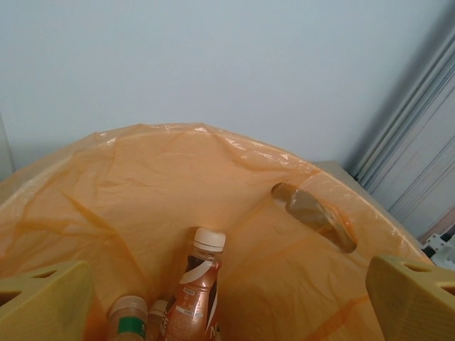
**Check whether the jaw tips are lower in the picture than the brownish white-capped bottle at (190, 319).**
No

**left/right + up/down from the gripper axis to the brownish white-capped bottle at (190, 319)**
Left by 36 mm, down by 181 mm

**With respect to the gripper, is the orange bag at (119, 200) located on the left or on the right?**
Left

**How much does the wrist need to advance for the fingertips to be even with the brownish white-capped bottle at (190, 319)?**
109 mm

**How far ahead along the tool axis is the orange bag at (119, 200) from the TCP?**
128 mm

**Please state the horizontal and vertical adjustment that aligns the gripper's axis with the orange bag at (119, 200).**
Left by 91 mm, down by 55 mm

